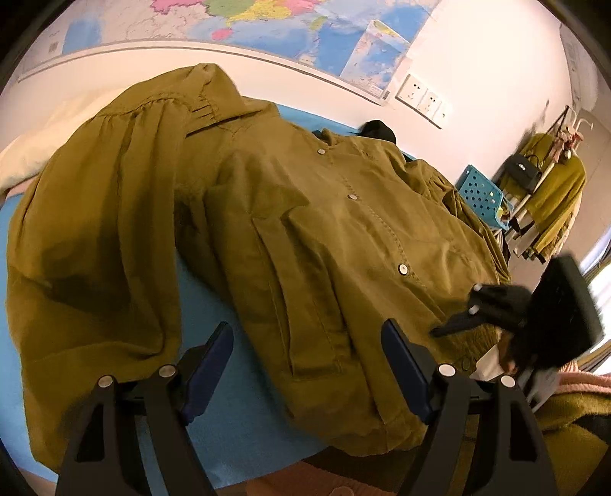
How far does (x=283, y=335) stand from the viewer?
6.02 inches

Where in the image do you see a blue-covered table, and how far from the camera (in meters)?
[214,424], 0.124 meters

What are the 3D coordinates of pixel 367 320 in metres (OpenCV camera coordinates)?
(0.043, 0.043, 0.155)

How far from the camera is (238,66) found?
33.4 centimetres

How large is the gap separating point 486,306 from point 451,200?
0.399 metres

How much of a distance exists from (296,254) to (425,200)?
30.6 cm

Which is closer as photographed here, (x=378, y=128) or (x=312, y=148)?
(x=312, y=148)

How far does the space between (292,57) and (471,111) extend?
0.659 meters

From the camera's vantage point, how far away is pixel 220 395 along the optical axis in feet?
0.456

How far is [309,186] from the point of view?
0.869 feet

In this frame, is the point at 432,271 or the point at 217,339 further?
the point at 432,271

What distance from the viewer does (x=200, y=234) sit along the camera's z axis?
0.185 metres

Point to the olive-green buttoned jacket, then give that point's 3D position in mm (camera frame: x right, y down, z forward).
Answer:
[305,213], at (0, -38, 196)

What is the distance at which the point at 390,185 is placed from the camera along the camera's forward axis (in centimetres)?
36.5

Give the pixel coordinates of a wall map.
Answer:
[267,23]

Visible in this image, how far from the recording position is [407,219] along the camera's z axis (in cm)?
31.6

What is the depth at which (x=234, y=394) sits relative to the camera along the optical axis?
5.66 inches

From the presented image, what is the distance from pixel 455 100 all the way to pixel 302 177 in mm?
683

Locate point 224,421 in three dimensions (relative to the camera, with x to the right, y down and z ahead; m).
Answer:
(-0.057, 0.114, 0.129)

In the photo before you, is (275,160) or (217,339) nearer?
(217,339)
